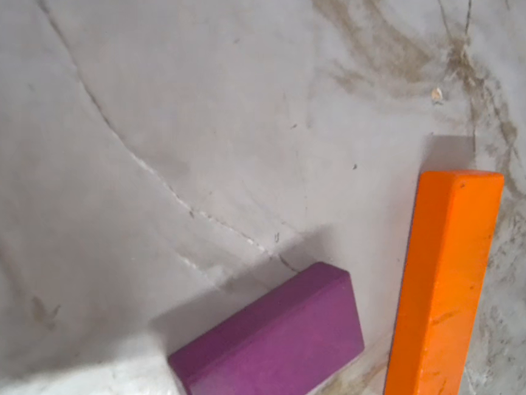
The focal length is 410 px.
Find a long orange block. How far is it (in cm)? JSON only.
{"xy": [456, 201], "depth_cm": 13.8}
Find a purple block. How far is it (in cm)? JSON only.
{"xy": [262, 359], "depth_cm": 11.7}
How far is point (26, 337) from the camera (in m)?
0.098
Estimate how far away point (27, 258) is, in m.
0.093
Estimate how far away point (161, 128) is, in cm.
10.0
